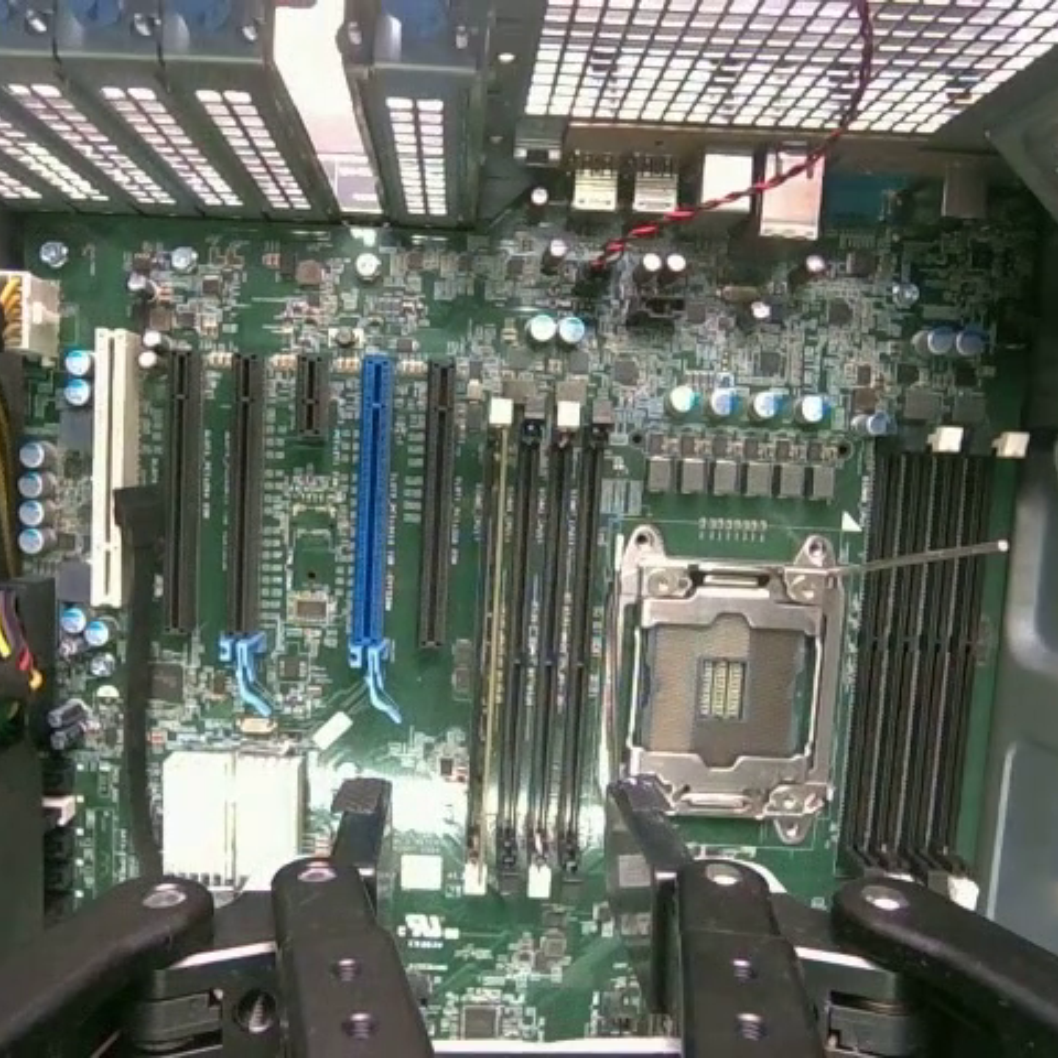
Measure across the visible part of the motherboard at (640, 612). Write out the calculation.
Physical size: about 30.8 cm
Edge pixels: (62, 638), (1002, 596)
Size in pixels = sqrt((1002 - 62)^2 + (638 - 596)^2) = 941 px
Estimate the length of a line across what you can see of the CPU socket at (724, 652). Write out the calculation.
Physical size: about 8.4 cm
Edge pixels: (711, 814), (732, 559)
Size in pixels = sqrt((732 - 711)^2 + (814 - 559)^2) = 256 px
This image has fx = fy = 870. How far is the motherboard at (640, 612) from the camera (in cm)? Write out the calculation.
Distance from the camera = focal length * physical size / size in pixels = 870 * 30.8 / 941 = 28.5 cm
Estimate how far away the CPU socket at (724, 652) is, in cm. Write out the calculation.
Distance from the camera = focal length * physical size / size in pixels = 870 * 8.4 / 256 = 28.5 cm
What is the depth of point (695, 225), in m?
0.264
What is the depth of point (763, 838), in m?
0.290
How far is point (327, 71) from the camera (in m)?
0.174
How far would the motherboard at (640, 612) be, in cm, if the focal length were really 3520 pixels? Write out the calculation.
Distance from the camera = focal length * physical size / size in pixels = 3520 * 30.8 / 941 = 115.2 cm
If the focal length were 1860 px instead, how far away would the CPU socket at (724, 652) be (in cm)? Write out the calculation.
Distance from the camera = focal length * physical size / size in pixels = 1860 * 8.4 / 256 = 61.0 cm
